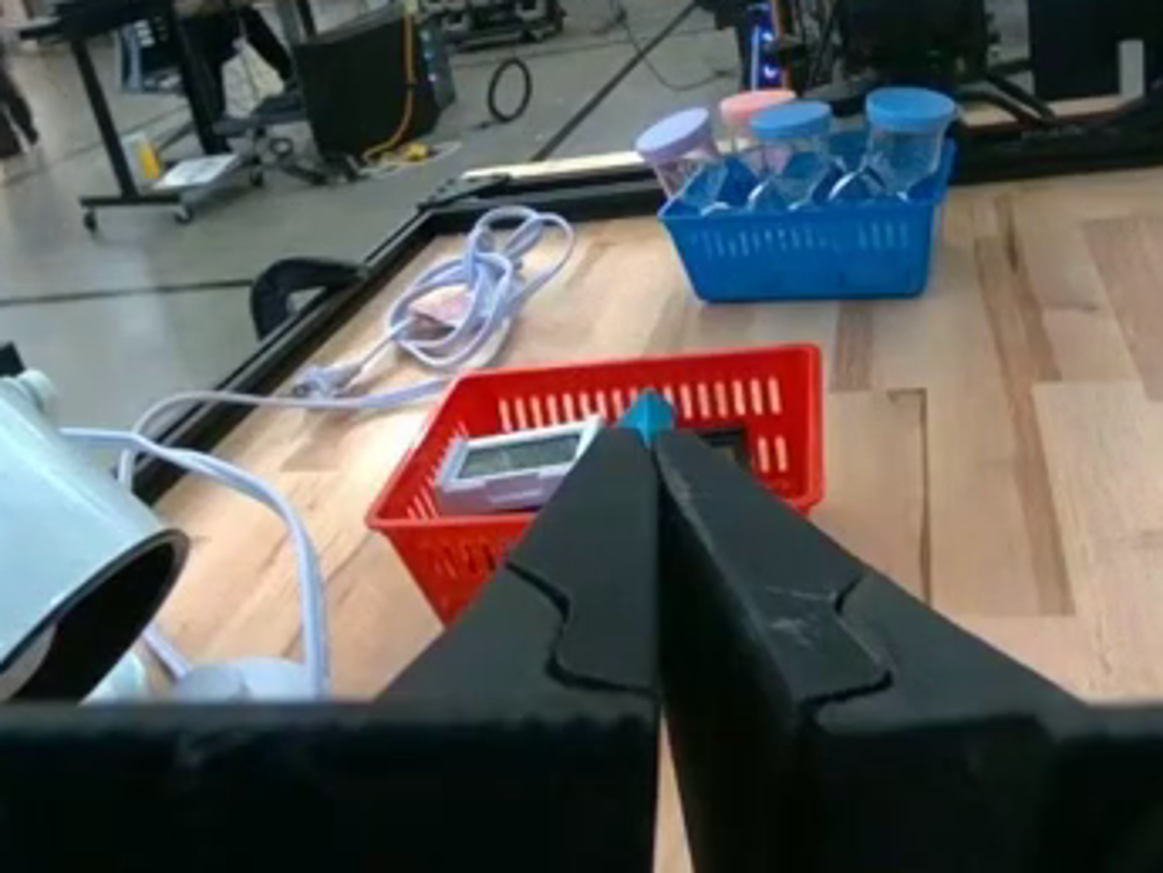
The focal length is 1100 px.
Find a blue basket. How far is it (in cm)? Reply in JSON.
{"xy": [844, 251], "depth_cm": 58.4}
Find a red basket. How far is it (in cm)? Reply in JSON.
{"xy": [756, 389], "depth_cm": 43.9}
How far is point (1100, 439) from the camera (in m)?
0.428
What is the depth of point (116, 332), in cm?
326.8
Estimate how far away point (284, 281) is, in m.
0.740
